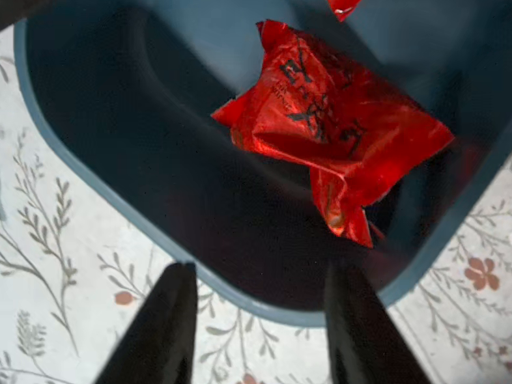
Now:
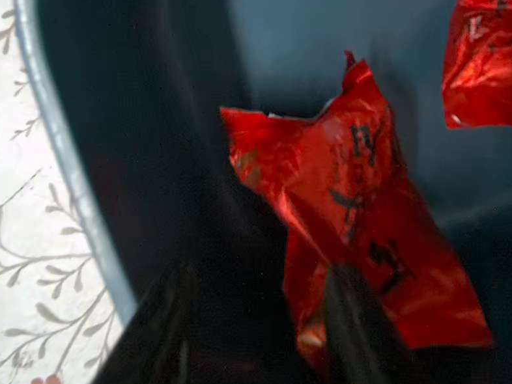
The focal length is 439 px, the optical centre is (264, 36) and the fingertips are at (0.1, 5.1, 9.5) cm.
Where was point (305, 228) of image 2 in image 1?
[281, 150]
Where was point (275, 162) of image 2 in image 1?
[247, 123]
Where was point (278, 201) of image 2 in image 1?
[256, 146]
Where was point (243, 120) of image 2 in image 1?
[226, 112]
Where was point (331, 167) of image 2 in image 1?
[278, 100]
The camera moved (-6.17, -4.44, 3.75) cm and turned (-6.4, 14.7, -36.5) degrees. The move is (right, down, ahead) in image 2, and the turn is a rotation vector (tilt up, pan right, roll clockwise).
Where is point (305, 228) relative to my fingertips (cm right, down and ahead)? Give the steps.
Same point in image 1: (281, 150)
Lens distortion: small
With the camera's turn undone = (281, 150) rotated by (6.4, -14.7, 36.5) degrees = (117, 58)
Shift in x = 117 - 305 = -188 px
Pixels from centre = 117 - 264 = -147 px
Depth = (focal length * move right - pixels from centre * move ahead) / shift = (439 * (-6.17) - (-147) * 3.75) / (-188) = (-2708.63 - (-551.25)) / (-188) = -2157.38 / (-188) = 11.5 cm
Right of the camera ≈ 1.1 cm
Down from the camera ≈ 4.7 cm
From the fingertips = (right, down, depth) - fingertips = (1.1, 4.7, 11.5) - (0.1, 5.1, 9.5) = (1.0, -0.4, 2.0) cm
Between the fingers? no
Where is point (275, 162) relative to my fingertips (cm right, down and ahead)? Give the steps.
Same point in image 1: (247, 123)
Lens distortion: small
With the camera's turn undone = (247, 123) rotated by (6.4, -14.7, 36.5) degrees = (103, 15)
Shift in x = 103 - 275 = -172 px
Pixels from centre = 103 - 264 = -161 px
Depth = (focal length * move right - pixels from centre * move ahead) / shift = (439 * (-6.17) - (-161) * 3.75) / (-172) = (-2708.63 - (-603.75)) / (-172) = -2104.88 / (-172) = 12.2 cm
Right of the camera ≈ 0.3 cm
Down from the camera ≈ 3.3 cm
From the fingertips = (right, down, depth) - fingertips = (0.3, 3.3, 12.2) - (0.1, 5.1, 9.5) = (0.2, -1.8, 2.7) cm
Between the fingers? no
